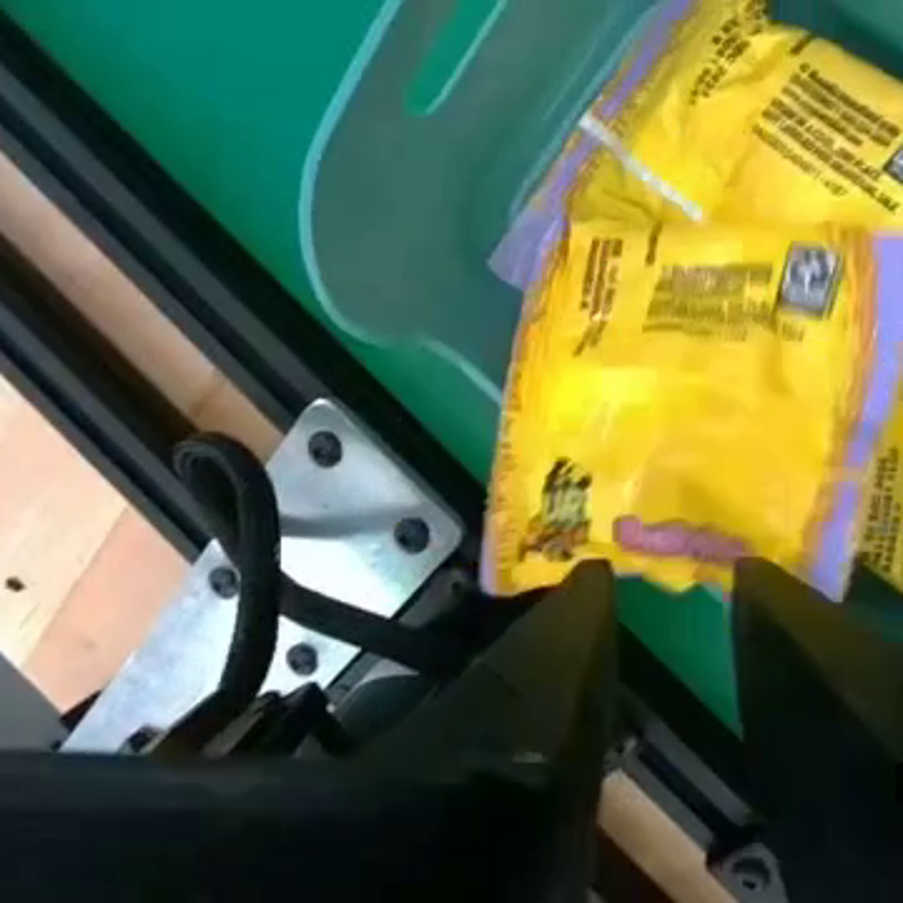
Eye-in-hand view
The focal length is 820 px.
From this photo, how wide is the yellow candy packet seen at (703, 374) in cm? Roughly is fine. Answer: 7
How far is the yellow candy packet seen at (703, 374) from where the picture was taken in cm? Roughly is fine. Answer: 15
